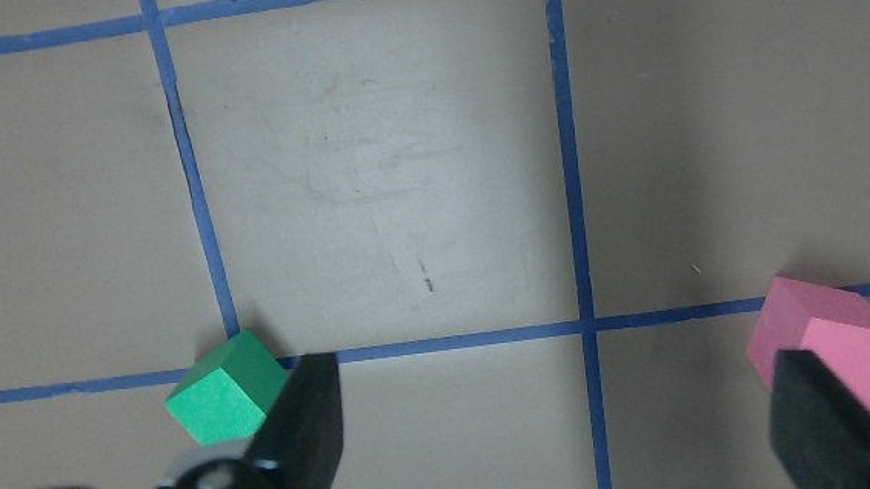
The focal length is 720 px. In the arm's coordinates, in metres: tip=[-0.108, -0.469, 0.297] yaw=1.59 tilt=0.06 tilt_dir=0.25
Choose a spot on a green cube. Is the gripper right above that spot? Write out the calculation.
Green cube: at (223, 399)
Spot straight below the gripper: (525, 125)
Offset right in the image ≈ -0.189 m
Offset up in the image ≈ -0.158 m
Image right, in the arm's axes = (cos(yaw), sin(yaw)) = (cos(1.59), sin(1.59)) = (-0.019, 1.000)
Image up, in the arm's axes = (-sin(yaw), cos(yaw)) = (-1.000, -0.019)
Move = offset right · image right + offset up · image up = -0.189 · (-0.019, 1.000) + (-0.158) · (-1.000, -0.019) = (0.162, -0.186) m
Goal = tip + move = (-0.108, -0.469) + (0.162, -0.186) = (0.054, -0.655) m
Length of the move = √(0.162² + (-0.186)²) = 0.247 m
Lined up (within 0.02 m)? 0.247 ≥ 0.02, so no
